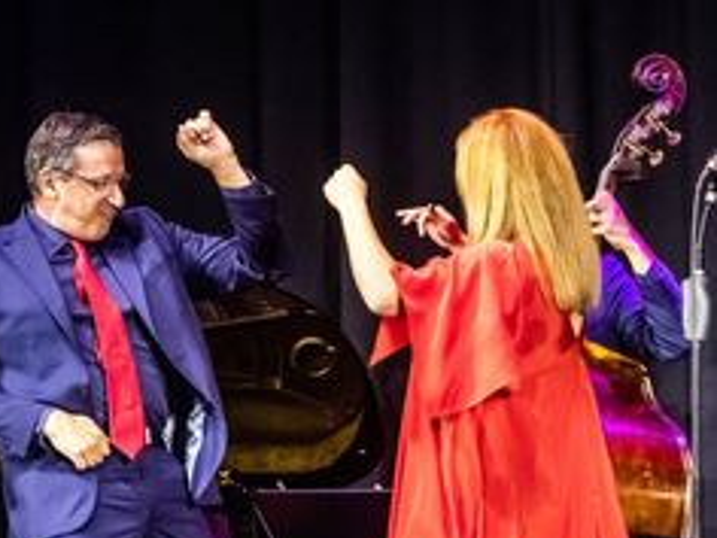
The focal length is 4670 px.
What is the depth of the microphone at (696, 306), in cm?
871.0
